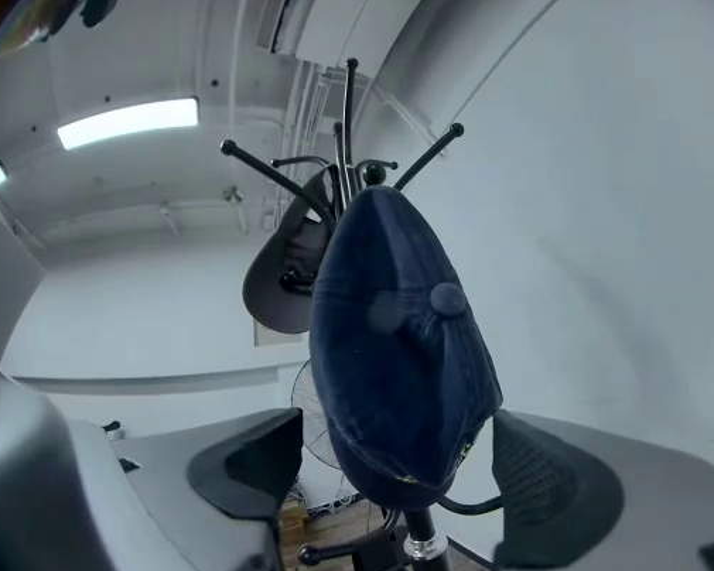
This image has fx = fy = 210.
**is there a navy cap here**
Yes

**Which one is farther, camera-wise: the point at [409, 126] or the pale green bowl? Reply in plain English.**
I can't spot any pale green bowl.

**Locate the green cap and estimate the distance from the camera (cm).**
I don't see any green cap in this image.

